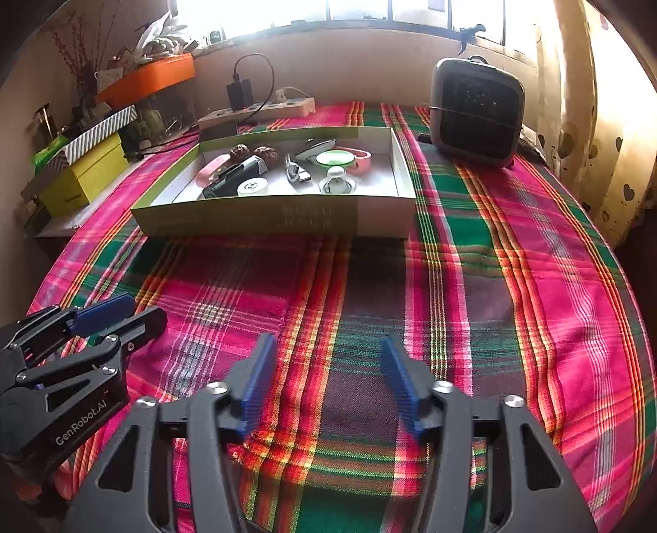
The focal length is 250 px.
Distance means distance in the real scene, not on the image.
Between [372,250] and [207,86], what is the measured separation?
68.1cm

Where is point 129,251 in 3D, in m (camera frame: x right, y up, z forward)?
(-0.196, 0.023, 0.194)

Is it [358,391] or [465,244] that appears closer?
[358,391]

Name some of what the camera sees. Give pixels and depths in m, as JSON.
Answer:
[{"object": "shallow green cardboard box", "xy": [267, 217], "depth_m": 0.172}, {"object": "grey fan heater", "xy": [476, 113], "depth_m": 0.207}]

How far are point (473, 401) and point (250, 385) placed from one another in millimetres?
79

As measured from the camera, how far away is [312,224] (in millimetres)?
173

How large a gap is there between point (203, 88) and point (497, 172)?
0.708m

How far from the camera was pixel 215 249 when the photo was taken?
182mm

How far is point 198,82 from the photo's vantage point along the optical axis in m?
0.468

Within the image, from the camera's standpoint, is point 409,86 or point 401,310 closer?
point 401,310

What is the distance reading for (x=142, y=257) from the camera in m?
0.187

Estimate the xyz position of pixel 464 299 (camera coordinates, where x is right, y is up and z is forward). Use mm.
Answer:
(85, -15, 139)

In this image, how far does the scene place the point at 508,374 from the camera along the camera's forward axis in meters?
0.106

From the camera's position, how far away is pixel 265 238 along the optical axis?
7.24 inches

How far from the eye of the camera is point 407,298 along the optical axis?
144mm

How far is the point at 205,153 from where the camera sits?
0.904 ft

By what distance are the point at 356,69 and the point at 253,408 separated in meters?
0.634

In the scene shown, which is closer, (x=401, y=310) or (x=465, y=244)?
(x=401, y=310)
